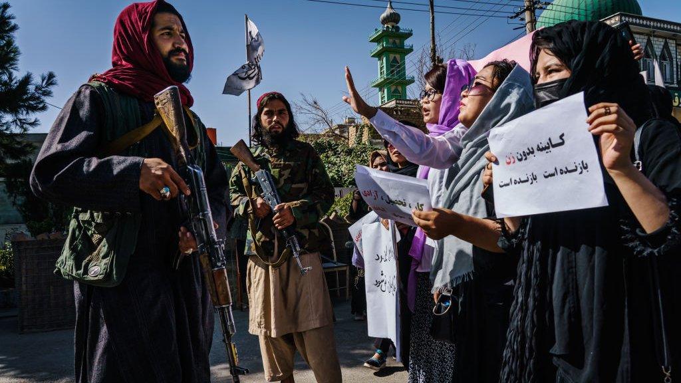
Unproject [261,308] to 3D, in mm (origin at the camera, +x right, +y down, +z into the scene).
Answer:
(-552, 815, 3385)

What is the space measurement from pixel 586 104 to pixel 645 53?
86.6ft

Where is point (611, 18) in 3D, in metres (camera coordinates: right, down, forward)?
(11.92, -7.62, 21.44)

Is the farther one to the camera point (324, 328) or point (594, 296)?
point (324, 328)

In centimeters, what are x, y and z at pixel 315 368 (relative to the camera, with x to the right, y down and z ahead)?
(-17, 119, 328)

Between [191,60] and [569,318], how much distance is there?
1854 millimetres

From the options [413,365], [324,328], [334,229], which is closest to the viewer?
[413,365]

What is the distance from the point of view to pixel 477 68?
17.7ft

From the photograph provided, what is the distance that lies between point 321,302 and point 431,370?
95 cm

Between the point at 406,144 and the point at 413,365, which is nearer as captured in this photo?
the point at 406,144

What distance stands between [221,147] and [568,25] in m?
13.0

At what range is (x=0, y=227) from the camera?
2044 centimetres

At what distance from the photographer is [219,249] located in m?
1.86

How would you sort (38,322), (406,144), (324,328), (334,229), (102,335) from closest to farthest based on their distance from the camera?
(102,335)
(406,144)
(324,328)
(38,322)
(334,229)

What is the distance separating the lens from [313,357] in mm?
3299

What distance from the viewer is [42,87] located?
11516 millimetres

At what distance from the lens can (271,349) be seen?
11.1ft

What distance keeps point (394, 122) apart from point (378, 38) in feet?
210

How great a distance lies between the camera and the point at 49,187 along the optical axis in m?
1.70

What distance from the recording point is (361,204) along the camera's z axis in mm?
5320

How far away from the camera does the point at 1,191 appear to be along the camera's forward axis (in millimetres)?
20562

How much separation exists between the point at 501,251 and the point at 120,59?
5.81 feet

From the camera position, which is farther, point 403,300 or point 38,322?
point 38,322
